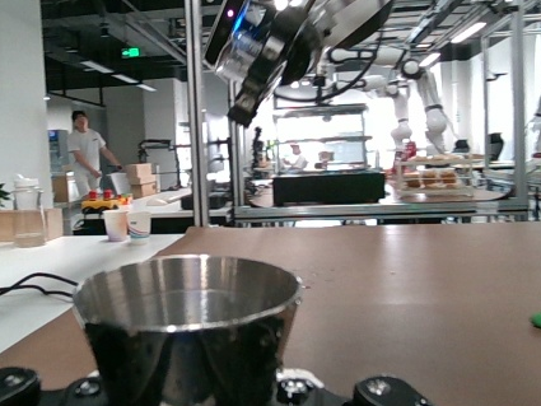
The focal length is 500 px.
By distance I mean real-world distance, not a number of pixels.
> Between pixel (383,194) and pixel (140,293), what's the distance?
about 204 centimetres
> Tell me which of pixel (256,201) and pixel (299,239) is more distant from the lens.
pixel (256,201)
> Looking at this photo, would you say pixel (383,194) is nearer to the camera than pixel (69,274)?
no
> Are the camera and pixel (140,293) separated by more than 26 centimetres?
no
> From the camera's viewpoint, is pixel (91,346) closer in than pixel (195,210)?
yes
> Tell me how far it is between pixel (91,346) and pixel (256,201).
about 223 centimetres
